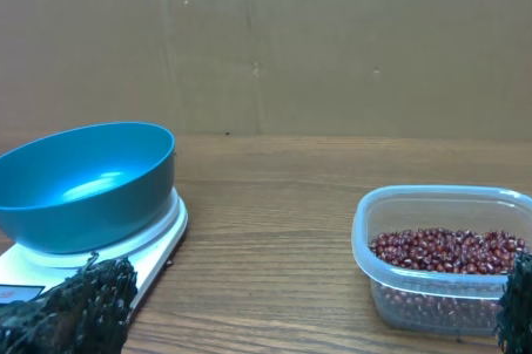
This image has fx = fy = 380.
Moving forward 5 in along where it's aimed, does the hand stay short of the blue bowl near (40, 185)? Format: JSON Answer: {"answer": true}
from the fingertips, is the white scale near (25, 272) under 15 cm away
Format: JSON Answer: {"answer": false}
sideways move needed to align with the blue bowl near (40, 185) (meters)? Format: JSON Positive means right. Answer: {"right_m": -0.293}
